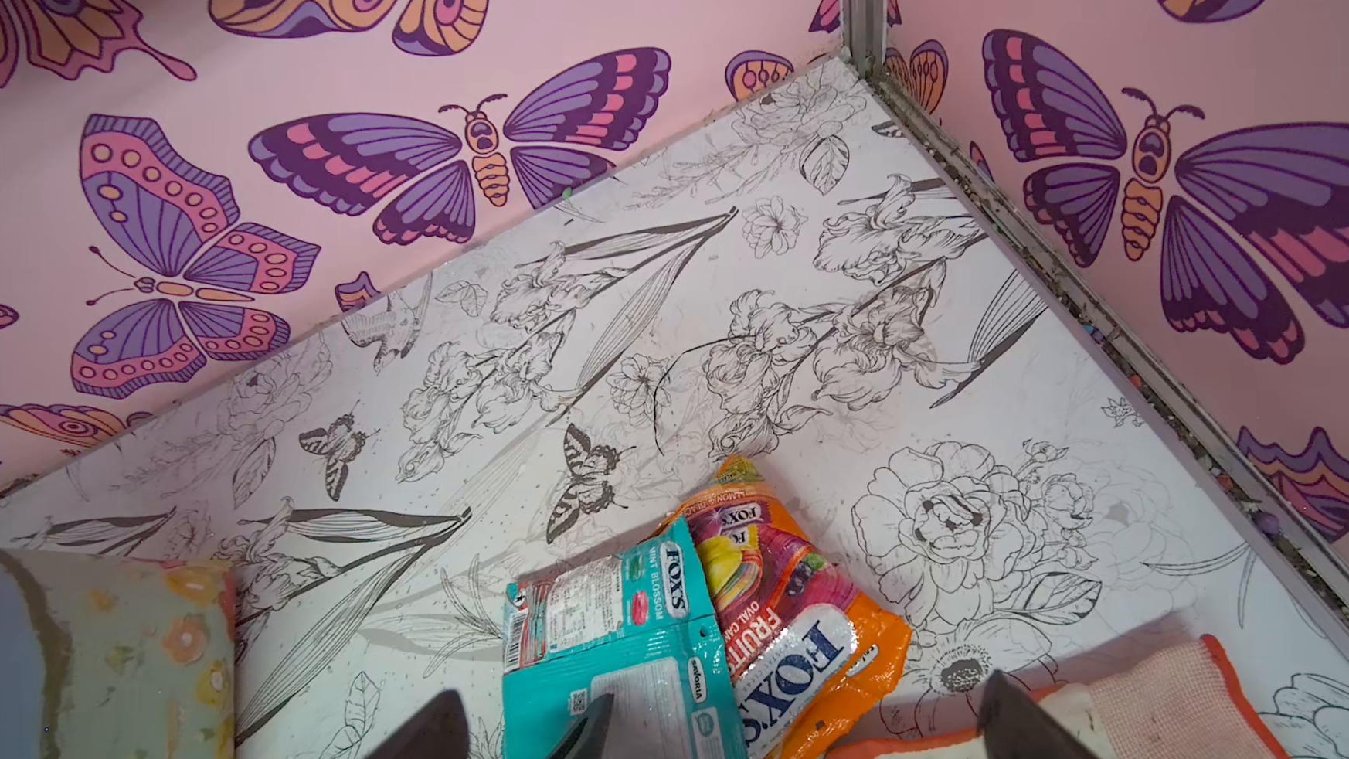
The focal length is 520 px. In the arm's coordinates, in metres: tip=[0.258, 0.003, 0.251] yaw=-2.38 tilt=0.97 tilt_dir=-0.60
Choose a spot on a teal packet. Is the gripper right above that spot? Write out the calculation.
Teal packet: pixel (609, 624)
Where the gripper would land: (833, 709)
Error right in the image ≈ -0.126 m
Error up in the image ≈ 0.043 m
Image right, in the arm's axes = (cos(yaw), sin(yaw)) = (cos(-2.38), sin(-2.38)) = (-0.724, -0.690)
Image up, in the arm's axes = (-sin(yaw), cos(yaw)) = (0.690, -0.724)
Move = error right * image right + error up * image up = -0.126 * (-0.724, -0.690) + 0.043 * (0.690, -0.724) = (0.121, 0.056) m
Target = tip + move = (0.258, 0.003) + (0.121, 0.056) = (0.379, 0.059) m
Length of the move = sqrt(0.121^2 + 0.056^2) = 0.133 m
Lined up (within 0.02 m)? 0.133 >= 0.02, so no
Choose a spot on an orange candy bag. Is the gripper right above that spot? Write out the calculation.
Orange candy bag: pixel (816, 648)
Where the gripper would land: (833, 709)
Error right in the image ≈ -0.005 m
Error up in the image ≈ 0.028 m
Image right, in the arm's axes = (cos(yaw), sin(yaw)) = (cos(-2.38), sin(-2.38)) = (-0.724, -0.690)
Image up, in the arm's axes = (-sin(yaw), cos(yaw)) = (0.690, -0.724)
Move = error right * image right + error up * image up = -0.005 * (-0.724, -0.690) + 0.028 * (0.690, -0.724) = (0.023, -0.017) m
Target = tip + move = (0.258, 0.003) + (0.023, -0.017) = (0.281, -0.014) m
Length of the move = sqrt(0.023^2 + (-0.017)^2) = 0.029 m
Lined up (within 0.02 m)? 0.029 >= 0.02, so no
